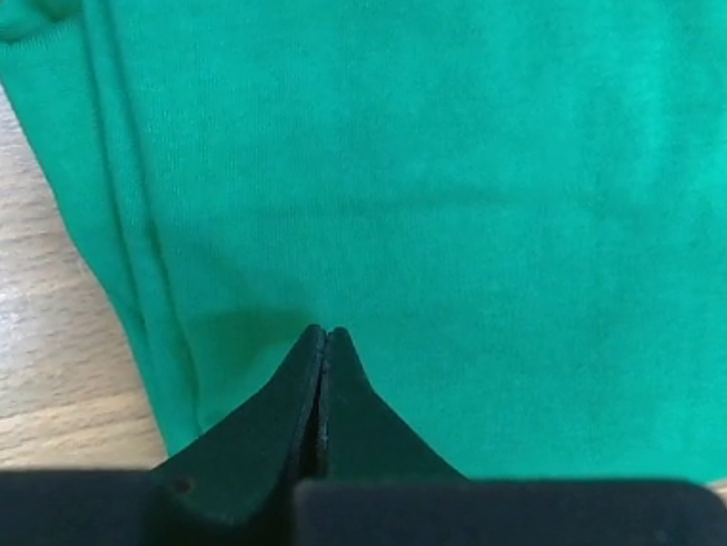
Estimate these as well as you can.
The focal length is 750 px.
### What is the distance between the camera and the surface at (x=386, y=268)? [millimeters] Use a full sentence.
In this image, the depth of the surface at (x=386, y=268) is roughly 159 mm.

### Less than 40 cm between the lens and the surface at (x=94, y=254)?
Yes

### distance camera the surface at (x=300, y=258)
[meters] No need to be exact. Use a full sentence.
The estimated depth of the surface at (x=300, y=258) from the camera is 0.15 m.

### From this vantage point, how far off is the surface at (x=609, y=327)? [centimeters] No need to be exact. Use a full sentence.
From where the picture was taken, the surface at (x=609, y=327) is about 18 cm away.

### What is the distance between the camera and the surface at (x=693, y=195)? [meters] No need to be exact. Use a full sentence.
In this image, the depth of the surface at (x=693, y=195) is roughly 0.18 m.

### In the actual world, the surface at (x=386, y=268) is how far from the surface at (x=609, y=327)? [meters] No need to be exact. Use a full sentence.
The estimated distance from the surface at (x=609, y=327) to the surface at (x=386, y=268) is 0.06 m.

